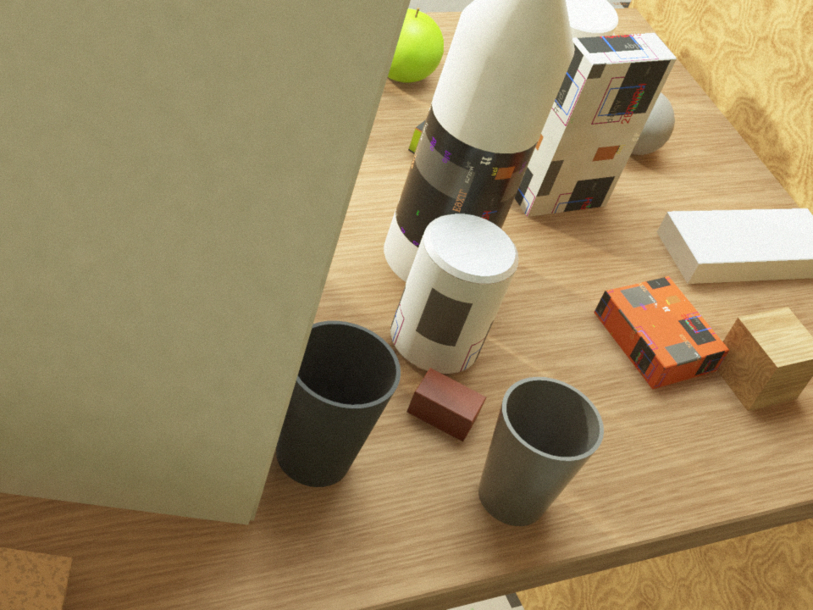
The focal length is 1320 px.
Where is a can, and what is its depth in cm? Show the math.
Position in the image: (453, 293)
Endpoints: (423, 368), (483, 219)
Apparent size = sqrt((483 - 423)**2 + (368 - 219)**2) = 161 px
True size ~ 12.5 cm
Depth = focal length * true size / apparent size = 1320 * 12.5 / 161 = 102.5 cm
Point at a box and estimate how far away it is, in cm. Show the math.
Position in the image: (594, 122)
Endpoints: (565, 211), (629, 34)
Apparent size = sqrt((629 - 565)**2 + (211 - 34)**2) = 188 px
True size ~ 17.5 cm
Depth = focal length * true size / apparent size = 1320 * 17.5 / 188 = 122.9 cm
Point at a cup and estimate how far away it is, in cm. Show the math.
Position in the image: (547, 428)
Endpoints: (482, 504), (577, 389)
Apparent size = sqrt((577 - 482)**2 + (504 - 389)**2) = 149 px
True size ~ 10.9 cm
Depth = focal length * true size / apparent size = 1320 * 10.9 / 149 = 96.6 cm
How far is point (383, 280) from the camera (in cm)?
109.8
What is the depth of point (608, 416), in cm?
105.5
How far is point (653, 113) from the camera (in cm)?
126.9
